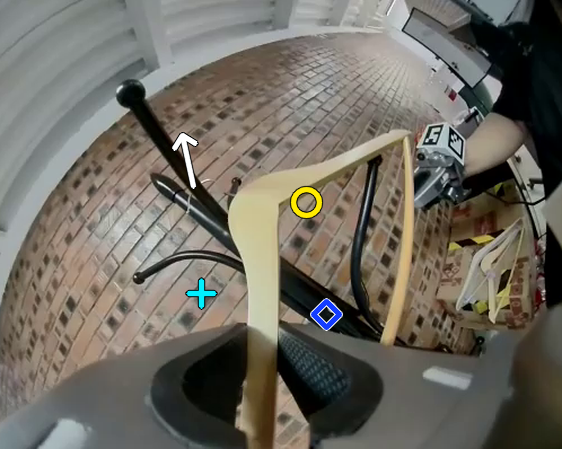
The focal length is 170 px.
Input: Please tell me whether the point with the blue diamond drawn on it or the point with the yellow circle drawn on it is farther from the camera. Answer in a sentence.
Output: Between the point with the yellow circle drawn on it and the point with the blue diamond drawn on it, the one that lies farther from the camera is the point with the yellow circle drawn on it.
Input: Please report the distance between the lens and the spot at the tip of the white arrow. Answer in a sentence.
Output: The camera depth at the spot at the tip of the white arrow is 56.6 cm.
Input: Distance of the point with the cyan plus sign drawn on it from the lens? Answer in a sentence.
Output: The camera sees the point with the cyan plus sign drawn on it at a depth of 41.8 cm.
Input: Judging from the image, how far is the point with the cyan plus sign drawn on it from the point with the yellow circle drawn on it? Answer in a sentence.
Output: Measured point to point, the point with the cyan plus sign drawn on it and the point with the yellow circle drawn on it are 43.9 cm apart.
